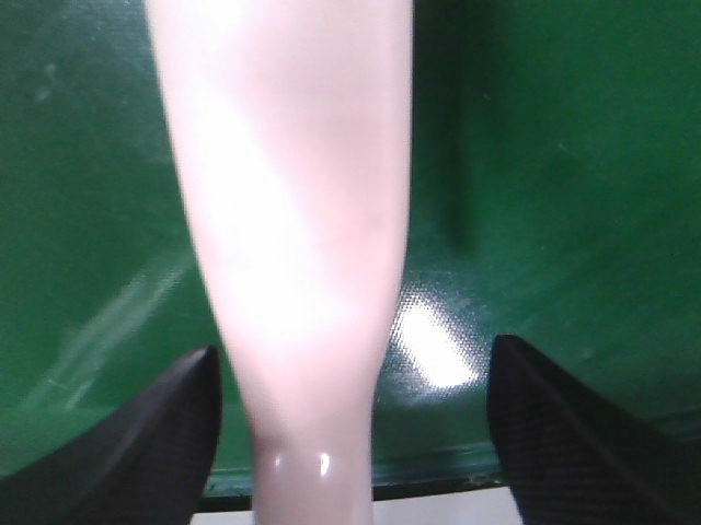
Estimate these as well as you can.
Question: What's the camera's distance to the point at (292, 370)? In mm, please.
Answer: About 100 millimeters from the camera.

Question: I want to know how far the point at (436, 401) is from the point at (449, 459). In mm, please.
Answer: Somewhere around 22 millimeters.

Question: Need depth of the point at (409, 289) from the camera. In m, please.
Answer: It's roughly 0.156 meters from the lens.

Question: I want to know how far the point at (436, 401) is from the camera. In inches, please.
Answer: Roughly 6.8 inches.

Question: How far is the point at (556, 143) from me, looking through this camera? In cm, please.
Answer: Estimated at 13.7 centimeters.

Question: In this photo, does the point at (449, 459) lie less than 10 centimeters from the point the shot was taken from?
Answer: No.

